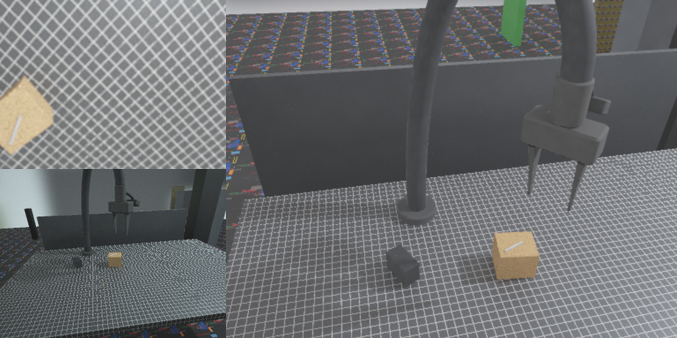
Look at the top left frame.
Operator: Taking the box seen at (10, 113) as the reference, how far behind it is the spot at pixel (156, 79) in depth? A rough figure will do.
Robot: The range offset of the spot at pixel (156, 79) beyond the box seen at (10, 113) is 0.11 m.
Operator: How far from the camera would you say the spot at pixel (17, 129) is? A rough figure will do.
Robot: The spot at pixel (17, 129) is at a depth of 0.24 m.
Operator: How far off is the spot at pixel (44, 76) from the spot at pixel (17, 129)? A rough figure will do.
Robot: Taking depth into account, the spot at pixel (17, 129) and the spot at pixel (44, 76) are 0.09 m apart.
Operator: Which one is closer to the lens, the spot at pixel (8, 63) or the spot at pixel (203, 124), in this image?
Robot: Comparing how far the spot at pixel (8, 63) and the spot at pixel (203, 124) are from the camera, the nearer is the spot at pixel (8, 63).
Operator: Tell me: the spot at pixel (180, 133) or the spot at pixel (44, 76), which is nearer the camera?
Robot: Looking at the spot at pixel (180, 133) and the spot at pixel (44, 76), what sits nearer the lens is the spot at pixel (44, 76).
